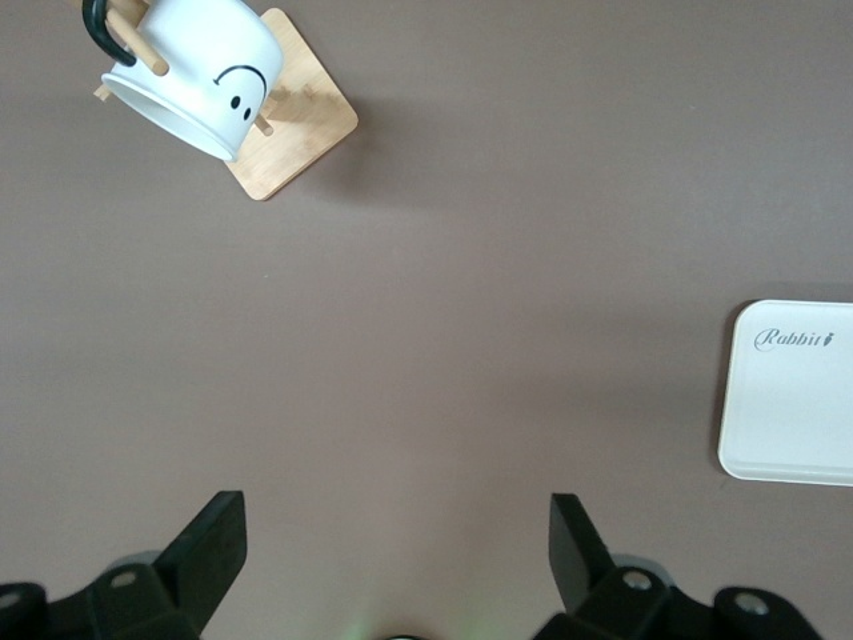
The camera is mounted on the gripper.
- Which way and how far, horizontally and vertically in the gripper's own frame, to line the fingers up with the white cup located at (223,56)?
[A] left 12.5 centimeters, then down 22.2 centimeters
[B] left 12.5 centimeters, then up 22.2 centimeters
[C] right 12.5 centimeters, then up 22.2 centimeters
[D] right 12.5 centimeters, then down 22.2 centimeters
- [B] left 12.5 centimeters, then up 22.2 centimeters
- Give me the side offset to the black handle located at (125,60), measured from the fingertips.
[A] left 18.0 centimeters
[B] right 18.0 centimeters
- [A] left 18.0 centimeters
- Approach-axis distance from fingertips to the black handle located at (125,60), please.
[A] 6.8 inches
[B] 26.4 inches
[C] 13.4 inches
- [A] 6.8 inches
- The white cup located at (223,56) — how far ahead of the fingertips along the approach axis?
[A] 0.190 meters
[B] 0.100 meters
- [A] 0.190 meters
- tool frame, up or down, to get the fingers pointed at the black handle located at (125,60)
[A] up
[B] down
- [A] up
